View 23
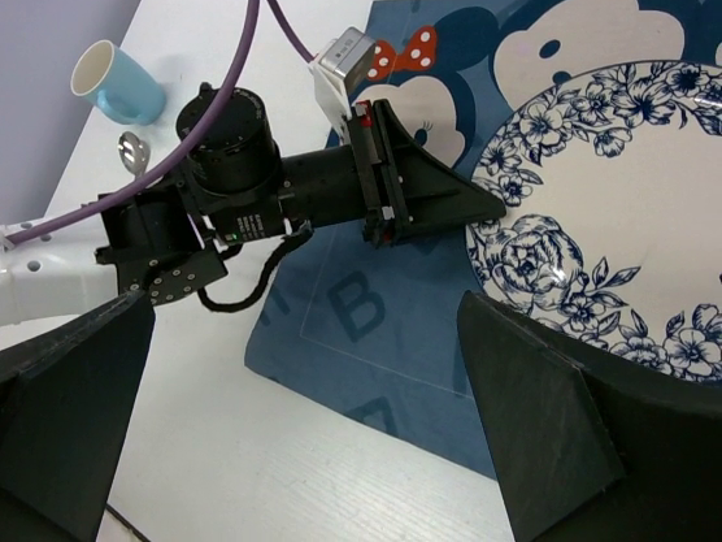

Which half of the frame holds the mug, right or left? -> left
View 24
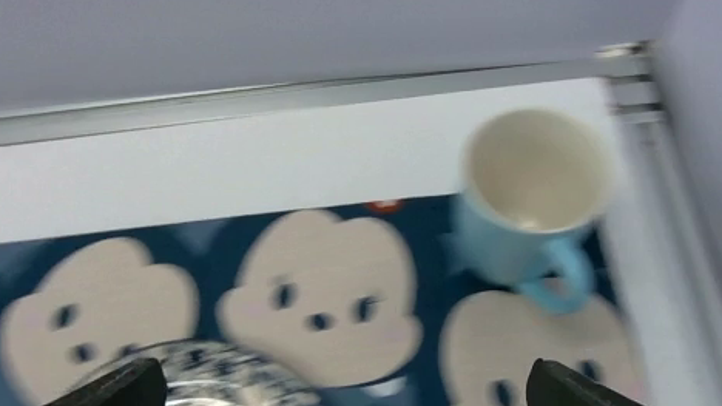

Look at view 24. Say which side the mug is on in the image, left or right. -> right
